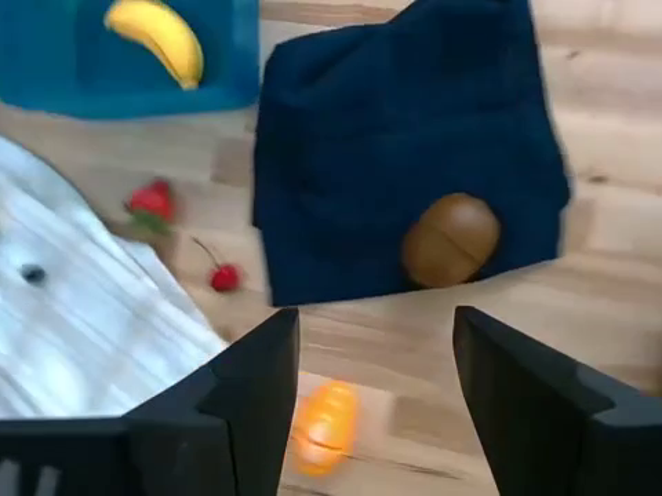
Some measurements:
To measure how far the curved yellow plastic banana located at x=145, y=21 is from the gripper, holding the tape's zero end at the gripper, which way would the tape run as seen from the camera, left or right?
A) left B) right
A

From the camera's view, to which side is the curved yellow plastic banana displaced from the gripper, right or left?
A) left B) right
A

